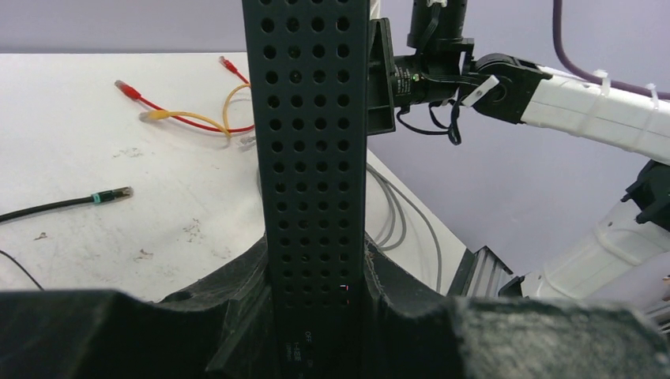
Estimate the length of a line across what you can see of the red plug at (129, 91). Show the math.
True size ≈ 4.9 cm
Endpoints: (115, 81), (139, 99)
Size in the image = √((139 - 115)² + (99 - 81)²) = 30 px
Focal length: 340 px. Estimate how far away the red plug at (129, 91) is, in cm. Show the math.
Distance = focal length · true size / size in the image = 340 · 4.9 / 30 = 55.5 cm
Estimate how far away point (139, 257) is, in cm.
38.5
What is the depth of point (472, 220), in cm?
83.9
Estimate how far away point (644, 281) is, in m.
0.715
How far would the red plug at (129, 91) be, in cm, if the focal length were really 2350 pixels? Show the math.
Distance = focal length · true size / size in the image = 2350 · 4.9 / 30 = 383.8 cm
